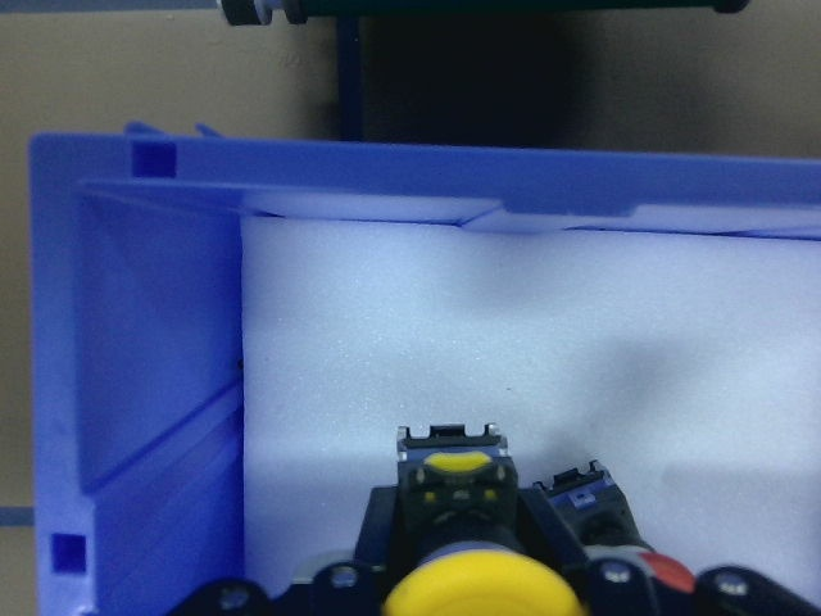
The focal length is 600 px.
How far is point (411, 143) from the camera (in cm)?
27.1
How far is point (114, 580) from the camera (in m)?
0.159
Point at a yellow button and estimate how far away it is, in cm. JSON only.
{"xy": [473, 594], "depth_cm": 10.7}
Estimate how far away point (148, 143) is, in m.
0.135
